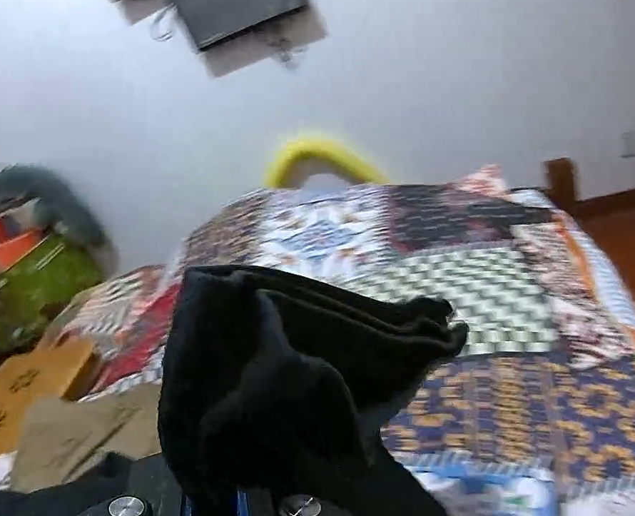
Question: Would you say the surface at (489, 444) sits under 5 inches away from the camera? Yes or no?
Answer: no

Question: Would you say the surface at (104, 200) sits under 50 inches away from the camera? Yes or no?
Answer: no

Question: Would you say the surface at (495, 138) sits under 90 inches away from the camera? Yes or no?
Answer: yes

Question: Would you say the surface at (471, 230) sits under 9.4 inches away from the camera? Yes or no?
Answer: no

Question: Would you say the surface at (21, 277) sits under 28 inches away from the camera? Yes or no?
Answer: no

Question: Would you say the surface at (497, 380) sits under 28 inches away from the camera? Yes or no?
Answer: yes

